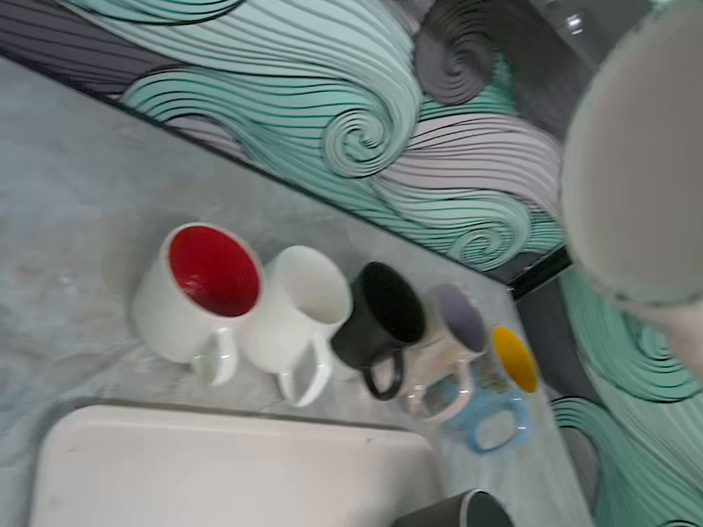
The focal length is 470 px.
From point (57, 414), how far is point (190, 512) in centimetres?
11.3

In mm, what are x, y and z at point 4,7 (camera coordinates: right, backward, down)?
(-322, -473, -219)

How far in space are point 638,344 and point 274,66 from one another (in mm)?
684

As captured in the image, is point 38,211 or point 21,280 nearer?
point 21,280

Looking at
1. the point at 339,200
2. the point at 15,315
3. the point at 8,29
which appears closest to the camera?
the point at 15,315

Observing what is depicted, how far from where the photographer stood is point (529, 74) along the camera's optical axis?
0.626 metres

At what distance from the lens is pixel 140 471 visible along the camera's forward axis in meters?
0.329

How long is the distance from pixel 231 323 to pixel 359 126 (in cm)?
36.6

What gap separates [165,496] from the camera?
0.330 m

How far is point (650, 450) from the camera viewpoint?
70.2cm

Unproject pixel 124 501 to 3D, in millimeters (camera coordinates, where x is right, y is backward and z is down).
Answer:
(-157, -311, 154)

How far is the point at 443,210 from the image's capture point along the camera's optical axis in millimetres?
785

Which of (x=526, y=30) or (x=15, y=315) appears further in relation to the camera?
(x=526, y=30)

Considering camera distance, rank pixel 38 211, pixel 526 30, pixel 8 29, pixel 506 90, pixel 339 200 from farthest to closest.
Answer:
pixel 339 200 > pixel 506 90 > pixel 526 30 > pixel 8 29 > pixel 38 211

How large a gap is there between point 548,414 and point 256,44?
2.154ft

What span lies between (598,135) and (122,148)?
0.488 meters

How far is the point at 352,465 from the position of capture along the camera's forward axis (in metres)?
0.448

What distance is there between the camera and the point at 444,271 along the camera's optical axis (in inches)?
30.90

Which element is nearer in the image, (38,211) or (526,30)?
(38,211)

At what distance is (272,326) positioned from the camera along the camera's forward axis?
0.409 metres

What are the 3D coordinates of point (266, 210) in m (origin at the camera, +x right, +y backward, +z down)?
(-0.102, -0.582, -0.057)

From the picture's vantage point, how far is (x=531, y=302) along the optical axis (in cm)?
94.2

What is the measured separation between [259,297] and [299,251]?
7.2 cm
